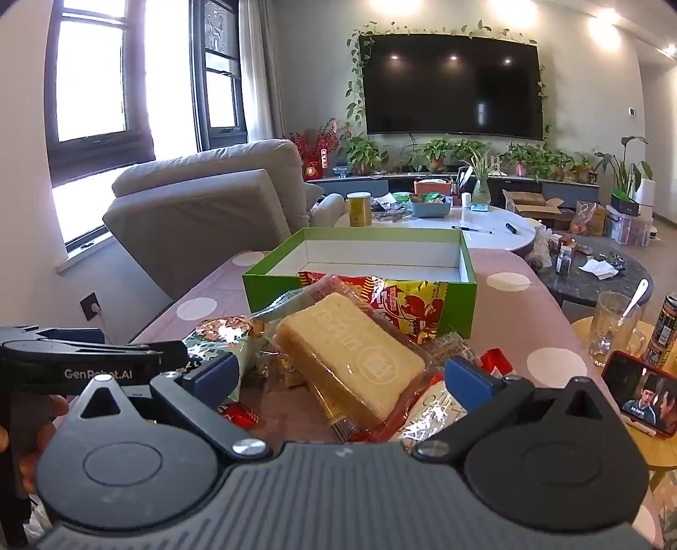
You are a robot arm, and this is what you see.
Q1. Compare the depth of the slippery wrapped cake @ <351, 360> and the empty green box @ <381, 258>. Which is farther?
A1. empty green box

Q2. Does point <450, 157> lie beyond 1.1 meters of the camera? Yes or no?
A2. yes

Q3. Guess how far point <581, 219> is from the lens. Use meters. Digits only.
A3. 1.93

Q4. Straight-line distance, the empty green box @ <381, 258> to the slippery wrapped cake @ <351, 360> (meters)? Digits only.
A4. 0.31

Q5. How far off is point <516, 399> from whoever took this picture (meters)? Digits only.
A5. 0.07

Q6. Guess how far point <517, 42> is from the lens. Use meters. Digits only.
A6. 1.73

Q7. Which has the larger depth value, point <474, 385> or point <323, 15>?
A7. point <323, 15>

Q8. Determine whether point <584, 118> is positioned at a distance of less than 4 meters from the camera. Yes or no?
A8. yes

